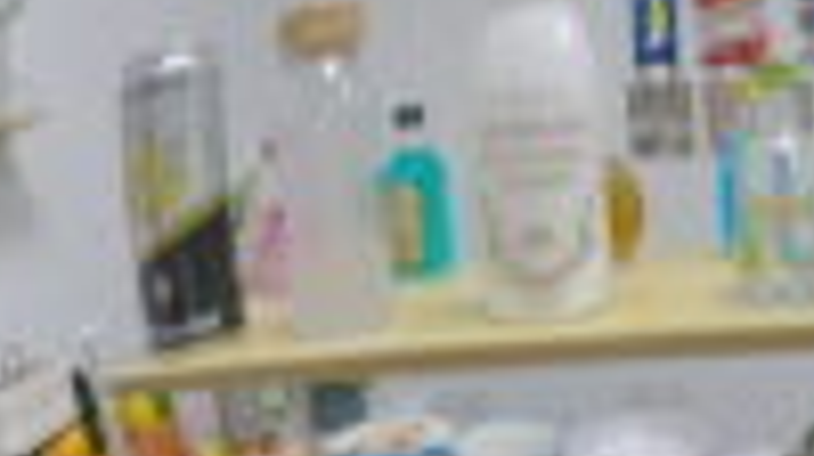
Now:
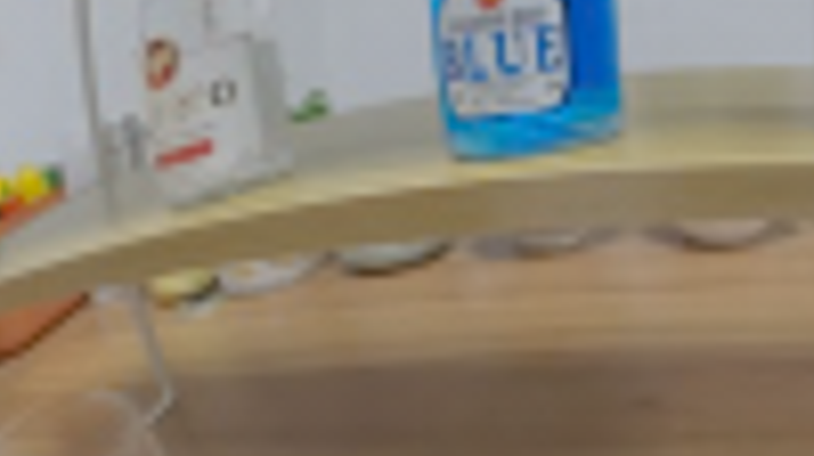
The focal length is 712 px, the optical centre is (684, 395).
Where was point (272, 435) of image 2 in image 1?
out of view
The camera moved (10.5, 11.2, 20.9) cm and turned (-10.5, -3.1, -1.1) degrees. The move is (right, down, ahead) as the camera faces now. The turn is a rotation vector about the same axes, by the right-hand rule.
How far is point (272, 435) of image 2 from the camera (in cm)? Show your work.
Same point in image 1: out of view, so can't triangulate
Depth ≈ 34.8 cm
